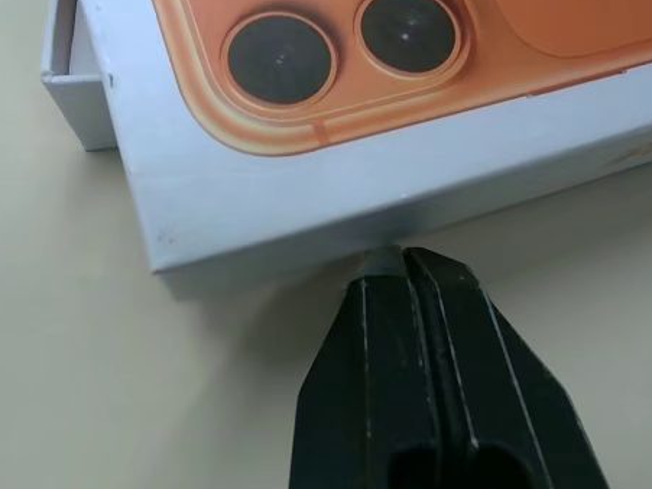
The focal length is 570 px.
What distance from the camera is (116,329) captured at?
0.11 meters

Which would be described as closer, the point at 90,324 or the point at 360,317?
the point at 360,317

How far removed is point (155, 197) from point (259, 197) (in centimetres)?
1.4

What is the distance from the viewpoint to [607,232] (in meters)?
0.12

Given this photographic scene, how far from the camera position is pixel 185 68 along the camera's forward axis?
8.3 centimetres

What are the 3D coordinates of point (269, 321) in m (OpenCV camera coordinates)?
(-0.011, 0.015, 0.111)

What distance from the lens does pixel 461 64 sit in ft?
0.28

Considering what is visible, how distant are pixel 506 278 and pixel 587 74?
0.134ft

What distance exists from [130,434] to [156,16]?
0.235 feet

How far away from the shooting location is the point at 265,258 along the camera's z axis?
0.08m

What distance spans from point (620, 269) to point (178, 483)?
93 mm

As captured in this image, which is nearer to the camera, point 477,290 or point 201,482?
point 477,290

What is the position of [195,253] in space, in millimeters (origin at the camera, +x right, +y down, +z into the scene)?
(-17, 1, 74)

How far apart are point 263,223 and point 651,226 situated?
85 millimetres

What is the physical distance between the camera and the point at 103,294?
0.374ft

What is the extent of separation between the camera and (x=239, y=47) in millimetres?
85

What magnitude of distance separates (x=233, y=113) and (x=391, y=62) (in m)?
0.03

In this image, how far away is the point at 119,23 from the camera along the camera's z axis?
8.5 centimetres

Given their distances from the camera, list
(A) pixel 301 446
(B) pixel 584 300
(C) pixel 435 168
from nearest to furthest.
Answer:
(A) pixel 301 446, (C) pixel 435 168, (B) pixel 584 300

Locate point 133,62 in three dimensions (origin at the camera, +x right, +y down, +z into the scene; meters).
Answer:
(-0.028, -0.027, 0.083)

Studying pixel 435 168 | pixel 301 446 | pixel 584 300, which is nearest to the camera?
pixel 301 446

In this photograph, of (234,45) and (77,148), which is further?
(77,148)

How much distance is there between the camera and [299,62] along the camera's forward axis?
8.4 centimetres
